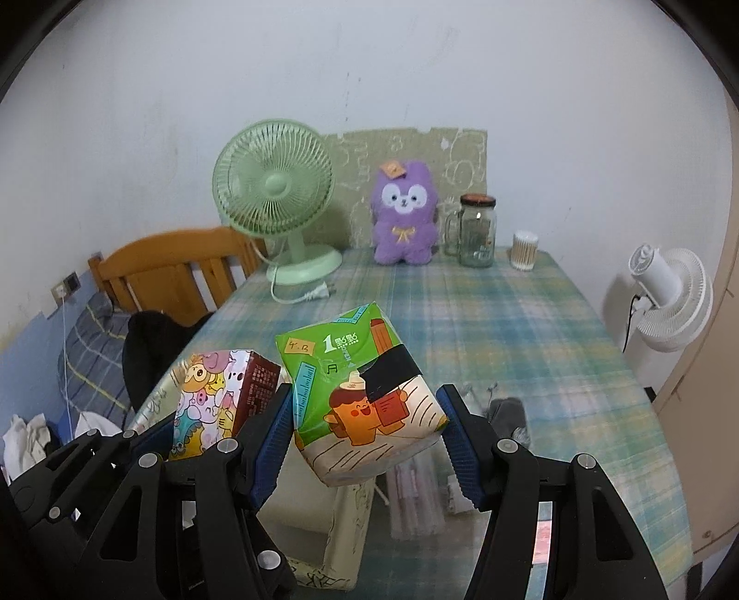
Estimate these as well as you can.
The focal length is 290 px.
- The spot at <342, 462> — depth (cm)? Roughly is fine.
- 9 cm
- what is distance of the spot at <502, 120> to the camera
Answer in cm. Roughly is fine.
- 46 cm
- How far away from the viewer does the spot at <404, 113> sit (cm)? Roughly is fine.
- 49 cm
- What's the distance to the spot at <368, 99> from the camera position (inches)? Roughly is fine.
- 19 in
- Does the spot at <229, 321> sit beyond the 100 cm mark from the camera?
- No
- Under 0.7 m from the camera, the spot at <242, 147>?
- Yes
